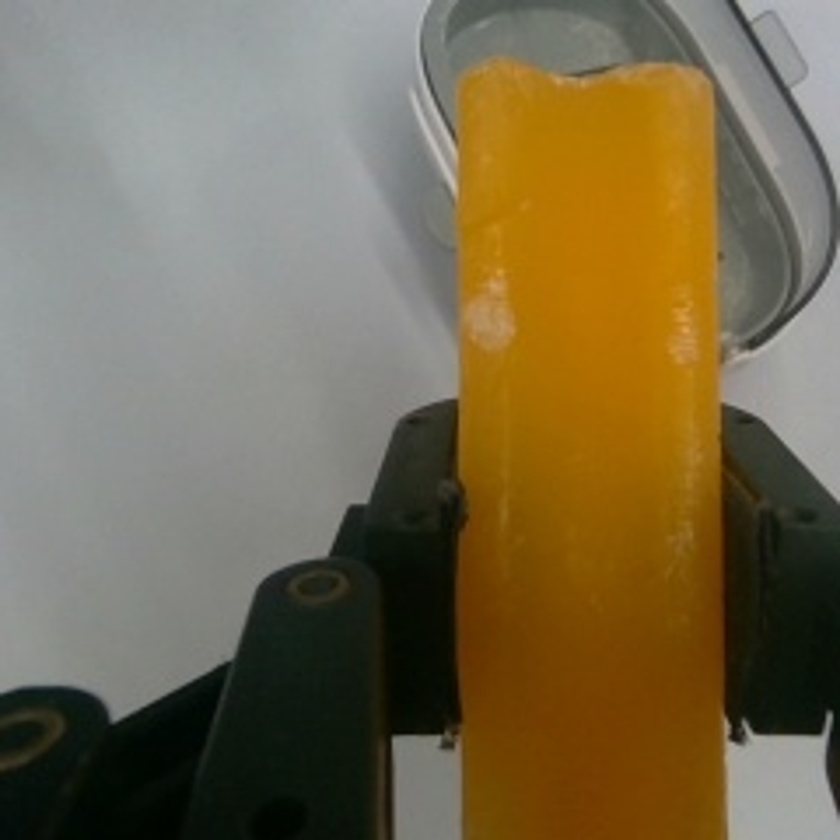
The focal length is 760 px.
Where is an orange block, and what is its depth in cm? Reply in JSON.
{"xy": [586, 474], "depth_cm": 8.2}
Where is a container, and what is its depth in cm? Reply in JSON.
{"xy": [799, 194], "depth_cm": 18.5}
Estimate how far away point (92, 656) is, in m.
0.215
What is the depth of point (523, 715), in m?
0.082
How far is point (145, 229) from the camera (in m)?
0.235
